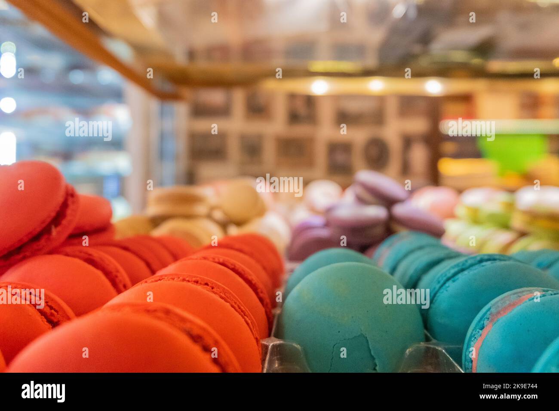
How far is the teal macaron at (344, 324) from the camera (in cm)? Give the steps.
Edges: (281, 316), (422, 317)
Real size ≈ 4.3 cm
Size in the image = √((422 − 281)² + (317 − 316)²) = 141 px
Focal length ≈ 490 px
Depth = focal length × real size / size in the image = 490 × 4.3 / 141 = 14.9 cm
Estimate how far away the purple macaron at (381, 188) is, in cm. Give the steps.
Edges: (357, 172), (404, 201)
Real size ≈ 4.0 cm
Size in the image = √((404 − 357)² + (201 − 172)²) = 55 px
Depth = focal length × real size / size in the image = 490 × 4.0 / 55 = 35.6 cm
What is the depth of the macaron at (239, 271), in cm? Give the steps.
Edges: (194, 251), (275, 306)
Real size ≈ 4.1 cm
Size in the image = √((275 − 194)² + (306 − 251)²) = 98 px
Depth = focal length × real size / size in the image = 490 × 4.1 / 98 = 20.5 cm
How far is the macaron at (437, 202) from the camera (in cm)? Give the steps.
Edges: (410, 200), (458, 200)
Real size ≈ 4.6 cm
Size in the image = 458 − 410 = 48 px
Depth = focal length × real size / size in the image = 490 × 4.6 / 48 = 47.0 cm
